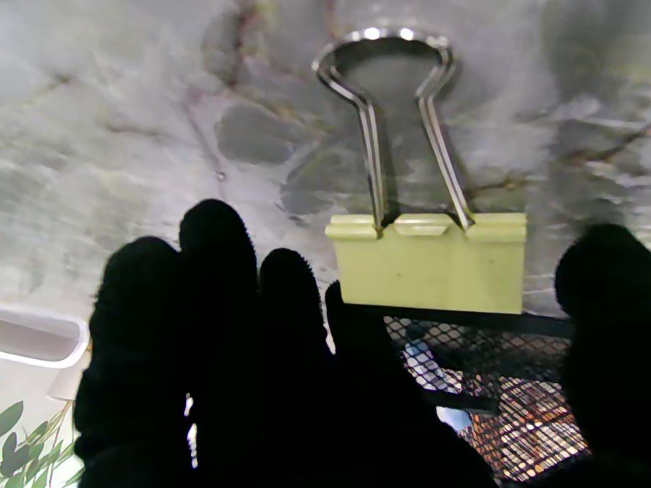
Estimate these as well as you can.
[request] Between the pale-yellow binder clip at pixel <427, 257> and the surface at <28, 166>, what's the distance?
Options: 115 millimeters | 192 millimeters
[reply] 115 millimeters
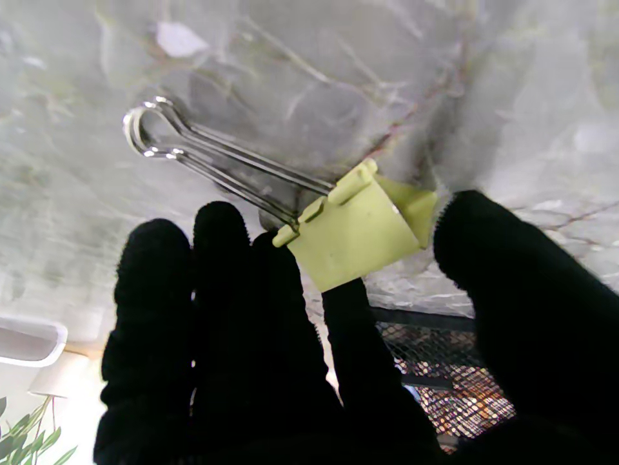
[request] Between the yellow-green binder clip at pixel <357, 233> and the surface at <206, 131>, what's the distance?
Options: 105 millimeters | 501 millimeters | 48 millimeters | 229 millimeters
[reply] 48 millimeters
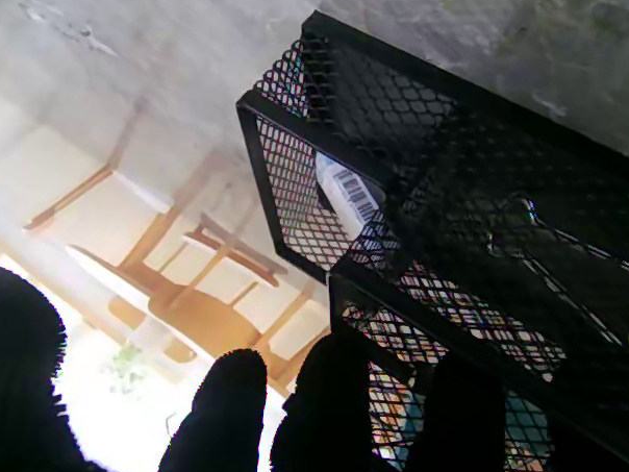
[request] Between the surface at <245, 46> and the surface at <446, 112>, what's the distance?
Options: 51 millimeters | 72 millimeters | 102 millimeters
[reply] 102 millimeters
